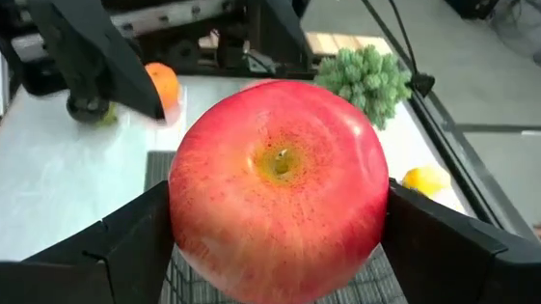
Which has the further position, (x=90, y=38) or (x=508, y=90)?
(x=508, y=90)

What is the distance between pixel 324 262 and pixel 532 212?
6.800 ft

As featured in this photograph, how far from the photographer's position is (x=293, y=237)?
0.078 m

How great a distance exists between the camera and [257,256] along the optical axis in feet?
0.252

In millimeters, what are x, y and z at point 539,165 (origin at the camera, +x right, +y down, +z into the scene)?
(1566, 78, 1892)

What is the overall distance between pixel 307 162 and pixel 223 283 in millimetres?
39

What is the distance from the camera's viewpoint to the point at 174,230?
9.0 centimetres

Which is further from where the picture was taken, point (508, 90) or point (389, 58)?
point (508, 90)

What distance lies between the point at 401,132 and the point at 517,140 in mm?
1923

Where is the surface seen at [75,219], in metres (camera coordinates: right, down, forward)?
(-0.243, 0.084, 0.378)

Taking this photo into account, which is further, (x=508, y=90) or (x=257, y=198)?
(x=508, y=90)

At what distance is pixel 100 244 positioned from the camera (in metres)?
0.062

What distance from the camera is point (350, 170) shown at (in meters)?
0.086

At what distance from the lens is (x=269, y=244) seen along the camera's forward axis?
0.252 feet

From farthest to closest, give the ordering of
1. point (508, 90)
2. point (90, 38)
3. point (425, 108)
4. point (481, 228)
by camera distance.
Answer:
point (508, 90) → point (425, 108) → point (90, 38) → point (481, 228)

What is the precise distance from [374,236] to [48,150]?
48.8 centimetres

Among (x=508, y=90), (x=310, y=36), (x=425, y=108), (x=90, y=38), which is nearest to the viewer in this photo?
(x=90, y=38)

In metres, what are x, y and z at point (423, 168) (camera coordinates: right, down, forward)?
(0.233, 0.025, 0.489)

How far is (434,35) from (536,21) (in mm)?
1037

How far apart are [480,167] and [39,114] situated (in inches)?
80.17

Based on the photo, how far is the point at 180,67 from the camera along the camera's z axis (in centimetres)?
57.0

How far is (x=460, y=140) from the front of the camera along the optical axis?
6.306 feet

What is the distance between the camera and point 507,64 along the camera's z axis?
2592mm
